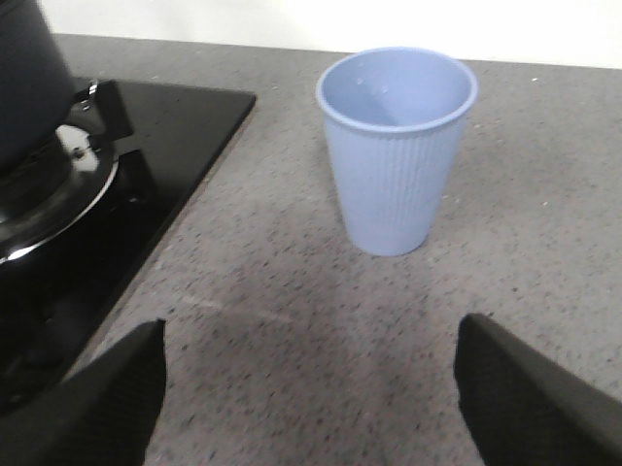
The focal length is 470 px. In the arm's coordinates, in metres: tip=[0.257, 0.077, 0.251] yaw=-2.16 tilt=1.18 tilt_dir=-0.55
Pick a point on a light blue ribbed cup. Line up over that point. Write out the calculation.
Light blue ribbed cup: at (396, 104)
Spot straight below the gripper: below the picture
Gap right in the picture: about 0.049 m
Gap up in the picture: about 0.195 m
Picture right, in the arm's axes = (cos(yaw), sin(yaw)) = (cos(-2.16), sin(-2.16)) = (-0.556, -0.831)
Picture up, in the arm's axes = (-sin(yaw), cos(yaw)) = (0.831, -0.556)
Move = gap right * picture right + gap up * picture up = 0.049 * (-0.556, -0.831) + 0.195 * (0.831, -0.556) = (0.135, -0.149) m
Goal = tip + move = (0.257, 0.077) + (0.135, -0.149) = (0.392, -0.072) m
Distance to move = sqrt(0.135^2 + (-0.149)^2) = 0.201 m
Lined up before the move (within 0.02 m)? 0.201 >= 0.02, so no
